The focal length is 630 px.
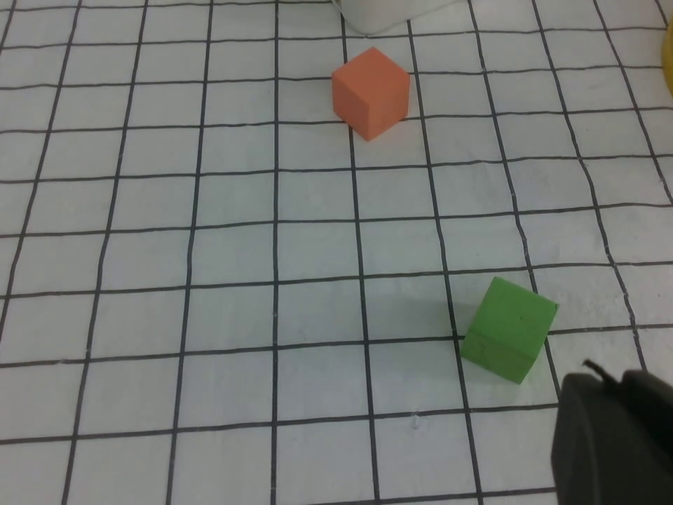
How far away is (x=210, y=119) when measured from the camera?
1.379 feet

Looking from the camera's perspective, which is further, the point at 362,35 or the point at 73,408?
the point at 362,35

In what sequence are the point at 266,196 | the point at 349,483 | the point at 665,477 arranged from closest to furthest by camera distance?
the point at 665,477 < the point at 349,483 < the point at 266,196

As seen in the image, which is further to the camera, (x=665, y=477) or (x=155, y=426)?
(x=155, y=426)

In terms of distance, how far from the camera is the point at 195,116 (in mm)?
422

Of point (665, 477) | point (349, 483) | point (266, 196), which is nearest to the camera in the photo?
point (665, 477)

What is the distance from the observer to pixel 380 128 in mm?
407

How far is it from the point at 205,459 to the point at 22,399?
99mm

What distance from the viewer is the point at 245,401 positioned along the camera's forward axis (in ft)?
1.05

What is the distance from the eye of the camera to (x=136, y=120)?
420 millimetres

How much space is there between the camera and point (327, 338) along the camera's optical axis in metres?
0.34

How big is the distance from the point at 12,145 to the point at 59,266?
10.0 centimetres

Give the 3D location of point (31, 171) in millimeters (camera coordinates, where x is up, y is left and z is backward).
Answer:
(50, 186, -399)

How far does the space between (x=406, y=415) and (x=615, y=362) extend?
11.7cm

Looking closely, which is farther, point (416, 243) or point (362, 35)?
point (362, 35)

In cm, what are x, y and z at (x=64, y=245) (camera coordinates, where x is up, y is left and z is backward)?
(0.4, 15.5, -37.0)

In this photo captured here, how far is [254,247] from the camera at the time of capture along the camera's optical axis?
368mm

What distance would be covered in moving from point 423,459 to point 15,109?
1.113ft

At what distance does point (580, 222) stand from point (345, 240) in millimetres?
141

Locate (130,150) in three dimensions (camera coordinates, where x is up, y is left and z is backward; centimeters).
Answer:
(6.4, 13.0, -40.7)

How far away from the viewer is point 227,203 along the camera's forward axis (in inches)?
15.15

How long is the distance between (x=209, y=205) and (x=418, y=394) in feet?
0.55

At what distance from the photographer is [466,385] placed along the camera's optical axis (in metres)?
0.32
